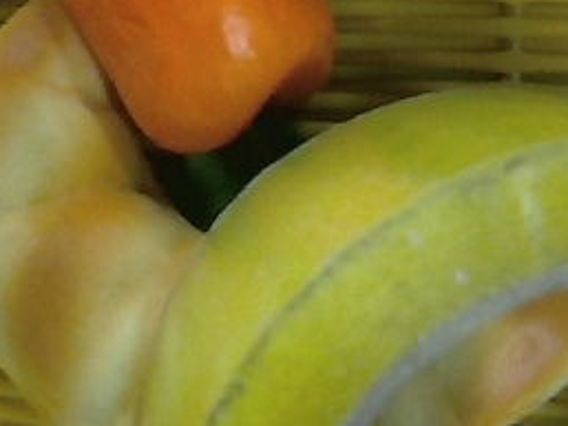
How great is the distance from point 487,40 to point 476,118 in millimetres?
58

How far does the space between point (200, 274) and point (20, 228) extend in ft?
0.132

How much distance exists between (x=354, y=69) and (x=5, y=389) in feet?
0.318

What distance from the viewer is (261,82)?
16.2 cm

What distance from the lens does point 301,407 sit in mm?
115

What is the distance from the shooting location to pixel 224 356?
119 mm

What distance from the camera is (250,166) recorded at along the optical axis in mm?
173

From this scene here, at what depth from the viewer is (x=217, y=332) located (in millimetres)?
126

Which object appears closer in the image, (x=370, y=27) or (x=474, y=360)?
(x=474, y=360)

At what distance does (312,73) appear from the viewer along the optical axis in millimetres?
171

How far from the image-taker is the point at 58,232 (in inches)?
6.75

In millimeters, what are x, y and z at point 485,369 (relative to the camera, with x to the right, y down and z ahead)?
(31, 24, 162)

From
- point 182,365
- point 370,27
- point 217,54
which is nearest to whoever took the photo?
point 182,365

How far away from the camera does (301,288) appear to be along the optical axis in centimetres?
11.3

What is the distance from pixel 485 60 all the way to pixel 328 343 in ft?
0.283

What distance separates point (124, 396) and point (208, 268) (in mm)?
32

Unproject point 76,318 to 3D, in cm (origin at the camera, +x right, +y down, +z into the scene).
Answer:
(-3.4, 1.8, 16.7)

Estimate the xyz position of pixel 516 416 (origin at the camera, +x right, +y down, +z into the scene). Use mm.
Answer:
(37, 33, 170)

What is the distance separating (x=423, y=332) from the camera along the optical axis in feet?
0.378

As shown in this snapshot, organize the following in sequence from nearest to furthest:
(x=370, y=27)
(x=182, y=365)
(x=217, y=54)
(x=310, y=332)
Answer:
(x=310, y=332) < (x=182, y=365) < (x=217, y=54) < (x=370, y=27)

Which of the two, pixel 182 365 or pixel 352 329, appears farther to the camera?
pixel 182 365
